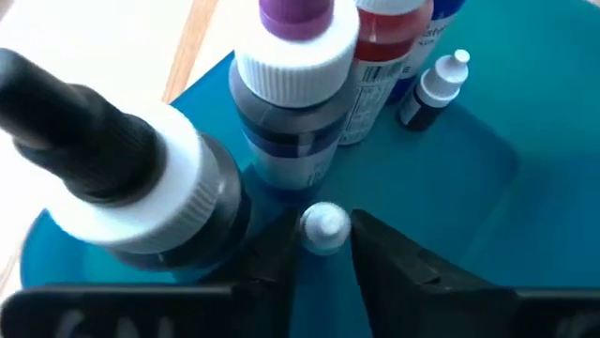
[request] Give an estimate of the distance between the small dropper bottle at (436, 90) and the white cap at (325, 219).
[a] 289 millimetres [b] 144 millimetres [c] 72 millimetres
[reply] c
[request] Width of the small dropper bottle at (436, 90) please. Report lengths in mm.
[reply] 16 millimetres
